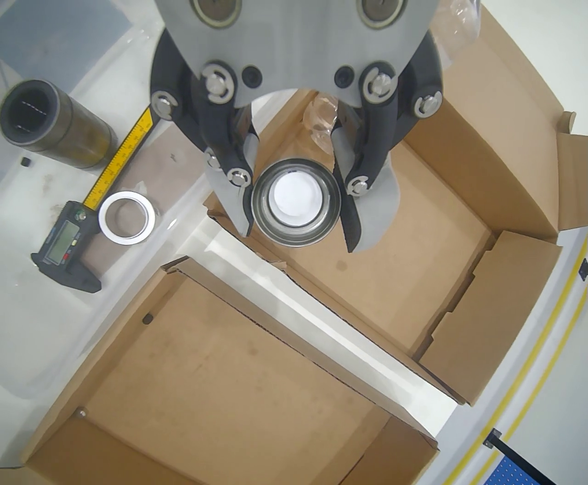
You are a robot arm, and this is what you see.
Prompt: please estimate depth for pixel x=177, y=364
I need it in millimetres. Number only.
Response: 217

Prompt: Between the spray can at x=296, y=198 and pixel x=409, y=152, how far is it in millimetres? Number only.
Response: 221

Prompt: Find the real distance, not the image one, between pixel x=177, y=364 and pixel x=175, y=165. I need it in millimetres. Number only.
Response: 200

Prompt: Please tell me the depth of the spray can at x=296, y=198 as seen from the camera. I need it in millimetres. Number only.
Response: 107

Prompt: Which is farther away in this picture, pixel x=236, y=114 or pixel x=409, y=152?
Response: pixel x=409, y=152

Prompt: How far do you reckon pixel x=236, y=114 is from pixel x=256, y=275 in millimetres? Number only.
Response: 182

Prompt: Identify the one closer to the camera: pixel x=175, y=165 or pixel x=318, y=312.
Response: pixel x=175, y=165

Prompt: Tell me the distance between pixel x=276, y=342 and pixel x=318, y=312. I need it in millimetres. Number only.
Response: 56

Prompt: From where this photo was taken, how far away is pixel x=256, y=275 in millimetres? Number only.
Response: 234

